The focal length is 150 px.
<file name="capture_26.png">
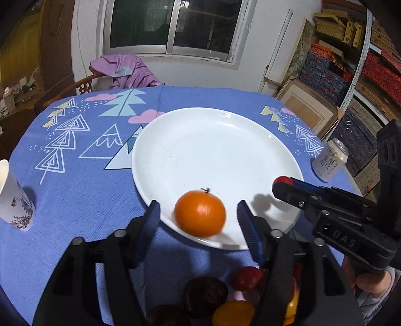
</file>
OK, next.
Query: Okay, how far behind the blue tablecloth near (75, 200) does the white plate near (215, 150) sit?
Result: 0.101 metres
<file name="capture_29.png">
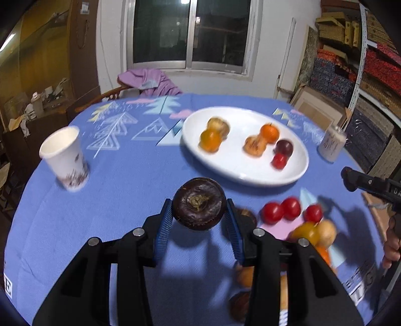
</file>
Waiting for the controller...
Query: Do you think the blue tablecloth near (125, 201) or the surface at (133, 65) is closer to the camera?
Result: the blue tablecloth near (125, 201)
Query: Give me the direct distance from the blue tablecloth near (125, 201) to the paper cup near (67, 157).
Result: 0.106 metres
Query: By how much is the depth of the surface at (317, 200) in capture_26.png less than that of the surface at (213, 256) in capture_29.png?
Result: 0.054 metres
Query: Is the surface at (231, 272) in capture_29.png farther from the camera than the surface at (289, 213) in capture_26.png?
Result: no
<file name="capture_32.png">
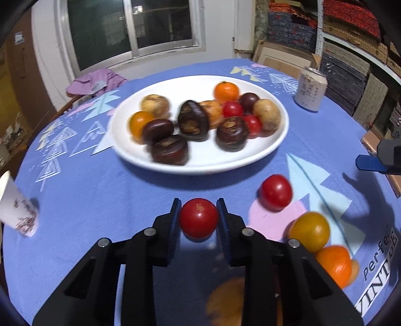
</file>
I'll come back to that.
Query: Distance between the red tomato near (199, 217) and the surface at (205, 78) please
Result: 0.286 metres
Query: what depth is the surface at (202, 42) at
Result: 1.046 metres
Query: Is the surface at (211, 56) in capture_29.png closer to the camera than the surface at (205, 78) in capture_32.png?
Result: no
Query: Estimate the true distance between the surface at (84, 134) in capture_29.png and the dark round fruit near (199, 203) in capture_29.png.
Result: 0.373 metres
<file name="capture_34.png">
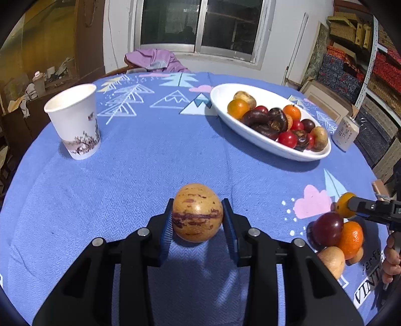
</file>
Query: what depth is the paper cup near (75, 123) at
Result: 0.128 metres
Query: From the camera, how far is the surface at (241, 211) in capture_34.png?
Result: 0.148 metres
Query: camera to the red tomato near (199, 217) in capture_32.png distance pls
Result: 0.099 metres
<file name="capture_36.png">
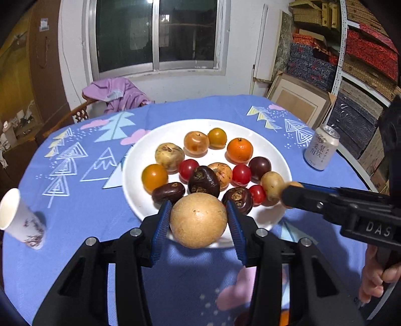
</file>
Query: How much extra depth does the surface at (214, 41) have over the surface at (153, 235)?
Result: 0.972 metres
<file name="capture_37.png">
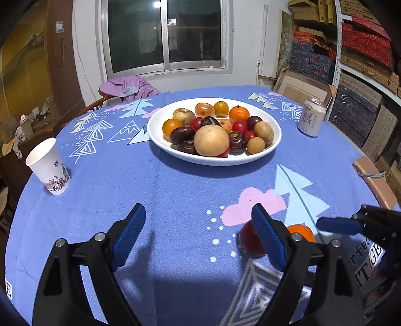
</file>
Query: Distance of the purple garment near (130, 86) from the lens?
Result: 0.876 metres
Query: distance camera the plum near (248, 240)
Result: 0.125 metres
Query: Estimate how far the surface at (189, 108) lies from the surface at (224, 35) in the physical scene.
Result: 1.305 metres
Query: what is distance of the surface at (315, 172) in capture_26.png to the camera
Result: 0.277 metres
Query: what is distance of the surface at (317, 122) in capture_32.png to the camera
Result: 0.233 metres
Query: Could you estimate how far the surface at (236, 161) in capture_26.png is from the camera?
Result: 0.247 metres
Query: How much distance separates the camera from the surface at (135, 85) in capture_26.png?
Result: 0.741 metres
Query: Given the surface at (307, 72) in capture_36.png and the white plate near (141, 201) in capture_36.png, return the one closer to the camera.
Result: the white plate near (141, 201) in capture_36.png
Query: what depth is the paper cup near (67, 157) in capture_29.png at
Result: 0.153 metres
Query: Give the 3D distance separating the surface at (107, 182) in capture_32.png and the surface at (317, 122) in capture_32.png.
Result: 0.378 metres
